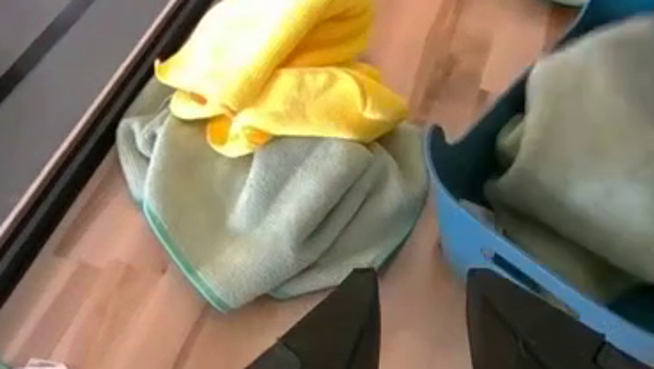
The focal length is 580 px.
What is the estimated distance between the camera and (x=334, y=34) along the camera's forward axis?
40.4cm

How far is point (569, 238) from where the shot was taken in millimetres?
352

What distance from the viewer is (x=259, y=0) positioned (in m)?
0.41

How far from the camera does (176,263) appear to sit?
394 millimetres

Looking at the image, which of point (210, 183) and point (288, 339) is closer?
point (288, 339)

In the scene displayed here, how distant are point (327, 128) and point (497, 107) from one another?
117 mm

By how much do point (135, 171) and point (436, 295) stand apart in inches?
9.61

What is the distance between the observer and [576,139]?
34.1 cm

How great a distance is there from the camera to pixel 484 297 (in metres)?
0.09

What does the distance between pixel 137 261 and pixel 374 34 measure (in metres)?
0.29

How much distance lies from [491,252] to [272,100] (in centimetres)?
17.8

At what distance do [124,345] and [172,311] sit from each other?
37 mm

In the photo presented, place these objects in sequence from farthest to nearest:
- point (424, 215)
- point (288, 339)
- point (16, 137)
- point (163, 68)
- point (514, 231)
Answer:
point (16, 137), point (163, 68), point (424, 215), point (514, 231), point (288, 339)

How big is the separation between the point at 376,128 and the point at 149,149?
0.17 m

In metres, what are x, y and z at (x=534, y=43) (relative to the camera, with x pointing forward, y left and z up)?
(0.509, -0.189, 0.128)

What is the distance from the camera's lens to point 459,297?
385mm

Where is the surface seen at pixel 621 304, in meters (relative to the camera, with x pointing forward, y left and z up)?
(0.350, -0.188, -0.076)

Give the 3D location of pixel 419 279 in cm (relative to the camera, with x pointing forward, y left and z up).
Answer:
(39.5, -6.5, -6.6)

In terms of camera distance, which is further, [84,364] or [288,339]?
[84,364]

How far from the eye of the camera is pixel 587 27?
41.8cm

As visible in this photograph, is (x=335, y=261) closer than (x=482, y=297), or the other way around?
(x=482, y=297)

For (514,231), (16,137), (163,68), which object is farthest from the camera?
(16,137)

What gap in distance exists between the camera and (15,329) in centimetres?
40.7
